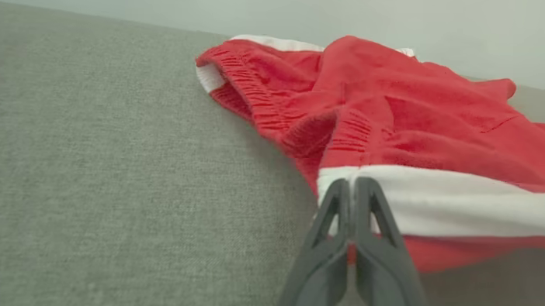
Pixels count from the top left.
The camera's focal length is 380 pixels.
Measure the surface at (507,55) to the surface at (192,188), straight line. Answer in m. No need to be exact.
Approx. 0.62 metres.
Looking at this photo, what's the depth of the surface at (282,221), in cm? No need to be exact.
Approx. 18 centimetres.
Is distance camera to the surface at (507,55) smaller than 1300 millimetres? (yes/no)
Yes.
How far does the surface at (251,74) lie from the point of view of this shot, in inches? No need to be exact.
Approx. 9 inches.
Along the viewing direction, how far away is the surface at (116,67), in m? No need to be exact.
Approx. 0.27 metres.
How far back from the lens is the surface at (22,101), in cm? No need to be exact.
Approx. 23 centimetres.
